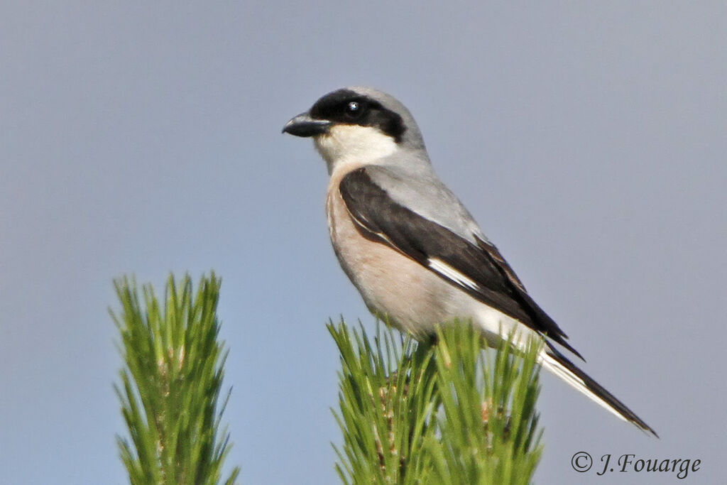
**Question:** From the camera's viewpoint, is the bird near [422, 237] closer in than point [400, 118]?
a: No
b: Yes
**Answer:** b

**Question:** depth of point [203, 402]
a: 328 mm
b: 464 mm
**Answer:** a

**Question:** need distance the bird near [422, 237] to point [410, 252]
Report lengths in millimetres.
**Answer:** 9 mm

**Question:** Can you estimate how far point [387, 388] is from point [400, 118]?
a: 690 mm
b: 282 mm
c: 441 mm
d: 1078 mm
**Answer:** b

